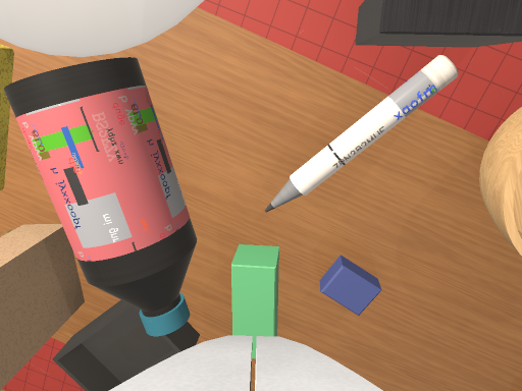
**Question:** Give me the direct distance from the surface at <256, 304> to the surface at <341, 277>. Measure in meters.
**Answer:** 0.058

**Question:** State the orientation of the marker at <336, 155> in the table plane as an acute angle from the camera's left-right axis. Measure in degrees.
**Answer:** 42

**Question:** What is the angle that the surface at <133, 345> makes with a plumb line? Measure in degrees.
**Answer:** 90

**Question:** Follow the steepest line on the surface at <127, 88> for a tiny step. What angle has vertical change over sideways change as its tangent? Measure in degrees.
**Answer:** 70

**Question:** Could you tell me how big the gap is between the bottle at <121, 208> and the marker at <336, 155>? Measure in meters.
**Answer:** 0.047

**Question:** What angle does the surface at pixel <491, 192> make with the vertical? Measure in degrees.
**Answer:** 6

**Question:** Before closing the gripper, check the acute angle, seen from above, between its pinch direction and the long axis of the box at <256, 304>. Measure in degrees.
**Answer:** 89

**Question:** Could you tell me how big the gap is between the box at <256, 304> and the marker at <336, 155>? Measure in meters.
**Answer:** 0.028

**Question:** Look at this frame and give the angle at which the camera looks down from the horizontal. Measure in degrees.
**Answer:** 71

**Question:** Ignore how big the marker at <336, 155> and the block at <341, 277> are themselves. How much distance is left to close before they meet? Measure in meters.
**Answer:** 0.051

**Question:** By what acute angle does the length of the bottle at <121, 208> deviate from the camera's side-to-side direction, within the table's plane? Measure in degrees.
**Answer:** 75

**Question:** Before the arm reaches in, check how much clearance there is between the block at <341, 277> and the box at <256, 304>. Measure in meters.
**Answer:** 0.029

